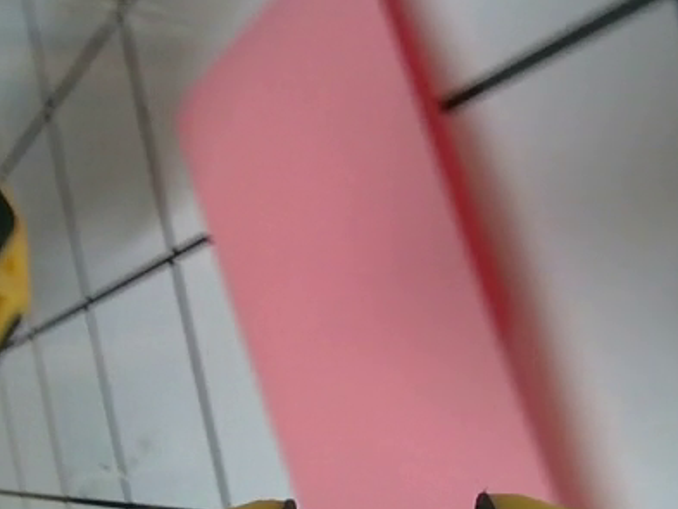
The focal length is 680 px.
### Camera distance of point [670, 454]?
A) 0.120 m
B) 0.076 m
A

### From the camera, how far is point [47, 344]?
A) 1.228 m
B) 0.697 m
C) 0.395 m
C

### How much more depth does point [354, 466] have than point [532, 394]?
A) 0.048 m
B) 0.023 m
A

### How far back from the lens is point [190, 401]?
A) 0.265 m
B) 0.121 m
A

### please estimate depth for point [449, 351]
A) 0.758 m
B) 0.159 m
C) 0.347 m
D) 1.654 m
B

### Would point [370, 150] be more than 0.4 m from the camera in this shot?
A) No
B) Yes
A

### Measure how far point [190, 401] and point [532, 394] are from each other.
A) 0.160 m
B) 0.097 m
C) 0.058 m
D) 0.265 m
A

